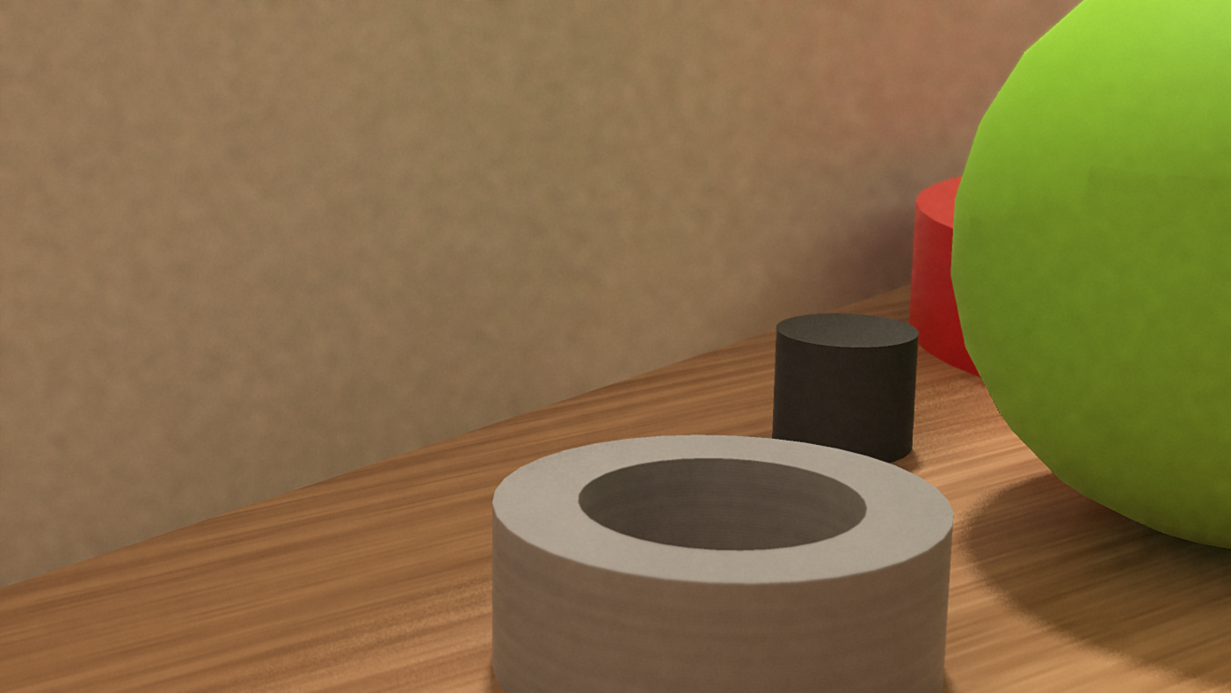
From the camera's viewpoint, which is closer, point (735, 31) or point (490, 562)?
point (490, 562)

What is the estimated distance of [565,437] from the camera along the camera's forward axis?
1.051 feet

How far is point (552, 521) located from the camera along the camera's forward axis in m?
0.225

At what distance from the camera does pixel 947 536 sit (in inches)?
8.81

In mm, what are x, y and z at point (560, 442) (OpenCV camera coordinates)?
(-8, 15, 318)

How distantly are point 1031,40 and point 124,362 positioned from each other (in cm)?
25.4

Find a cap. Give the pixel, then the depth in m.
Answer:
(846,383), 0.305 m

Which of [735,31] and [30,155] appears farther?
[735,31]

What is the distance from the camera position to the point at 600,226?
341 mm

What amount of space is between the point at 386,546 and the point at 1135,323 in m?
0.099

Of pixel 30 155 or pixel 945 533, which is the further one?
pixel 30 155

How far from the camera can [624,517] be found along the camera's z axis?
245mm

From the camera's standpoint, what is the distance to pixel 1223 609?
25.6 cm

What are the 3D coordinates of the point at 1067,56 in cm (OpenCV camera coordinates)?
(5.6, -3.6, 26.1)

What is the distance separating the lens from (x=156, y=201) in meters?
0.265

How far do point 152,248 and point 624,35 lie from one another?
10.1 centimetres

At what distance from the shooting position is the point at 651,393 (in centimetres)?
34.5

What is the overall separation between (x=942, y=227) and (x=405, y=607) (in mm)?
151
